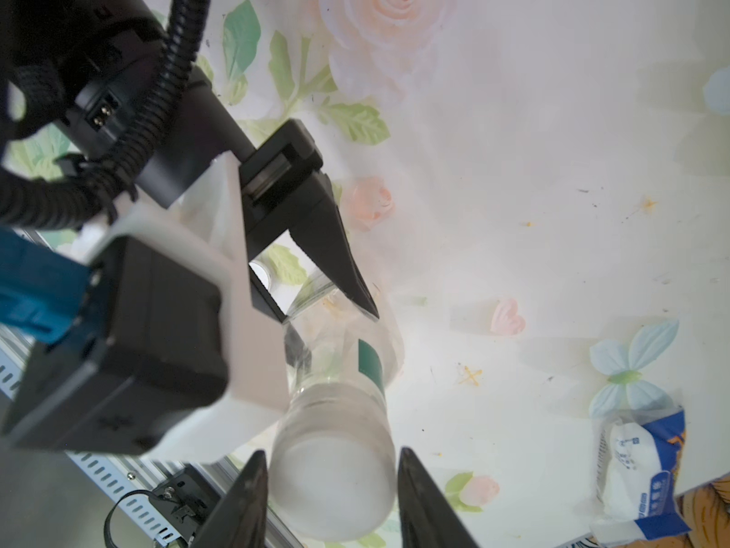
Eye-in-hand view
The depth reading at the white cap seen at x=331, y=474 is eighty-five millimetres.
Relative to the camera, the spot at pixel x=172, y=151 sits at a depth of one hundred ten millimetres.
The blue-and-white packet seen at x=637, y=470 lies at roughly three hundred twenty-seven millimetres from the camera.
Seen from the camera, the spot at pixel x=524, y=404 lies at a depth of three hundred forty-five millimetres.
